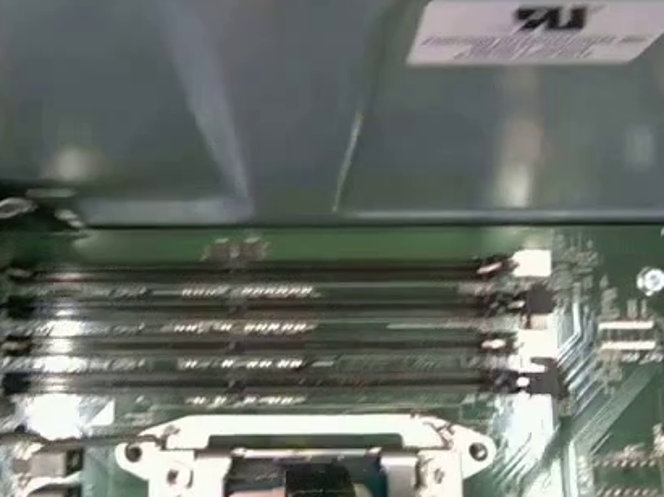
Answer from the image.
Operator: what is distance of the surface at (391, 87) to the camera
Give it in centimeters. Return JSON.
Robot: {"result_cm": 10}
Operator: Guess how far the surface at (419, 449) is from the lens. Give it in centimeters. Return JSON.
Robot: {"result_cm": 17}
Operator: Which has the larger depth value, the surface at (378, 283) or the surface at (230, 5)? Return JSON.
Robot: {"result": "surface at (378, 283)"}
Operator: How far from the camera would you say the surface at (199, 94) is? Give it in centimeters. Return JSON.
Robot: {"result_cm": 10}
Operator: Give me the depth of the surface at (2, 412). Give it in centimeters. Return JSON.
Robot: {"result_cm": 17}
